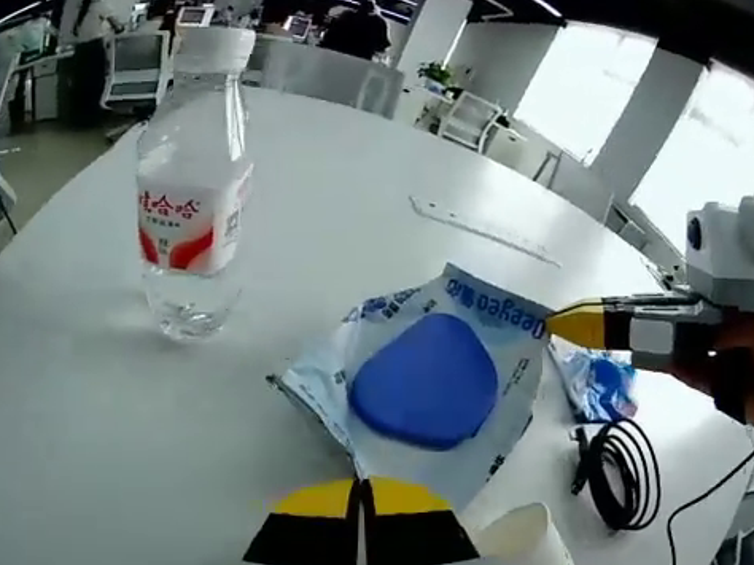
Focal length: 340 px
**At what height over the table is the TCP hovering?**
approx. 56 millimeters

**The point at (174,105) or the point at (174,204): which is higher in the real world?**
the point at (174,105)

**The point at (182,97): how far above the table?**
approx. 146 millimeters

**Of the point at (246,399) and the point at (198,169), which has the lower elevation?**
the point at (246,399)

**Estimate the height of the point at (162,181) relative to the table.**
approx. 111 millimeters

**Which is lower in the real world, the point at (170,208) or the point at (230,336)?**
the point at (230,336)

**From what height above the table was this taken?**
approx. 177 millimeters

